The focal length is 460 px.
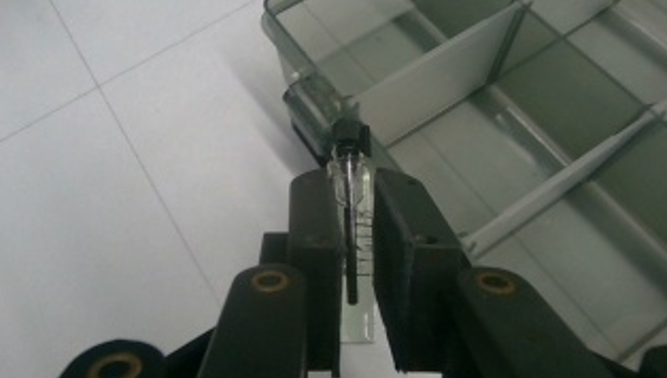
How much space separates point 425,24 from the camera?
0.19 meters

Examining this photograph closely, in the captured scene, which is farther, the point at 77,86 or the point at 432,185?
the point at 77,86

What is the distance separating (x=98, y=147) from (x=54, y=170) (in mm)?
19

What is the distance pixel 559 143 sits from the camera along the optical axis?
0.536 ft

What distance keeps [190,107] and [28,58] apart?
8.1cm

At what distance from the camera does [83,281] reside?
0.15m

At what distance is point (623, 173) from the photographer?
0.470ft

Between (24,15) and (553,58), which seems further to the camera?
(24,15)

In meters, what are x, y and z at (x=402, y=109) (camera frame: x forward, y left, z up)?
(0.149, -0.022, 0.026)

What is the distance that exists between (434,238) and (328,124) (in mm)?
67

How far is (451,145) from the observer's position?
16.6 centimetres

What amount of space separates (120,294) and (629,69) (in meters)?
0.20

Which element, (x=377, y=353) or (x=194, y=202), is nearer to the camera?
(x=377, y=353)

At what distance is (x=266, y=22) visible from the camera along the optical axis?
0.478 feet

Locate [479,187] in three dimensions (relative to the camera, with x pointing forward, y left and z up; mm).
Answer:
(160, -49, 0)

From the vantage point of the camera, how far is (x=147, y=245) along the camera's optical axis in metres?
0.16

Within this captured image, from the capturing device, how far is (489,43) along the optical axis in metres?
0.15

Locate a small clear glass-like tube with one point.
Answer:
(349, 187)

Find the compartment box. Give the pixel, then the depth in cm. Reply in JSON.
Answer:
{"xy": [540, 92], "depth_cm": 15.5}
